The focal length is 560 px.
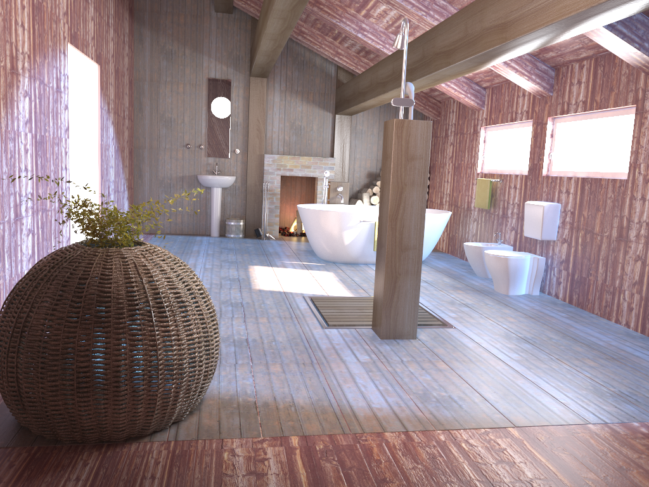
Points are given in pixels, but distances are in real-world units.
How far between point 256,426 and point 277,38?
4552mm

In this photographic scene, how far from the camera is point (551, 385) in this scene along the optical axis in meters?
3.14

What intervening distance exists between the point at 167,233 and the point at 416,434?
7.01 m

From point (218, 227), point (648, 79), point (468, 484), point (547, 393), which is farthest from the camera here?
point (218, 227)

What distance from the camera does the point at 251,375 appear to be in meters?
3.08

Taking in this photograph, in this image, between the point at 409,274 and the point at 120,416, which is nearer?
the point at 120,416

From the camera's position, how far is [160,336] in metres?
2.26

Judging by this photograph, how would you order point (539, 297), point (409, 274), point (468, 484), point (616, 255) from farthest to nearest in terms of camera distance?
point (539, 297) > point (616, 255) > point (409, 274) > point (468, 484)

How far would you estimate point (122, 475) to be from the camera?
2050mm

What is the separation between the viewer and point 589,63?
5.01 m

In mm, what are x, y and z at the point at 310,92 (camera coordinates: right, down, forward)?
(-216, -2382, 8895)

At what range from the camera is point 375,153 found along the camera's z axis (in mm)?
9211

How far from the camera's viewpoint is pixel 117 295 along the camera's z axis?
2.23 meters

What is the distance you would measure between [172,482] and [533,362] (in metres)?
2.39

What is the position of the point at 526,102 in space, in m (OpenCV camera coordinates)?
(2.18, -1.52, 6.06)

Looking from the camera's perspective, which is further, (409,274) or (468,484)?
(409,274)

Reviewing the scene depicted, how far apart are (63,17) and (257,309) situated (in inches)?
120

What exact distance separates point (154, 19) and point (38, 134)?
473 centimetres

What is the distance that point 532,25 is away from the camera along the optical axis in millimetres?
3264

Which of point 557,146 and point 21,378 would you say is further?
point 557,146

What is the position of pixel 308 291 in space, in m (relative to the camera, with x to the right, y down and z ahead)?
(-0.14, 0.44, 5.21)

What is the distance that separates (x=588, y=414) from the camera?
2775 millimetres

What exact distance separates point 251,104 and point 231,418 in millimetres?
6830
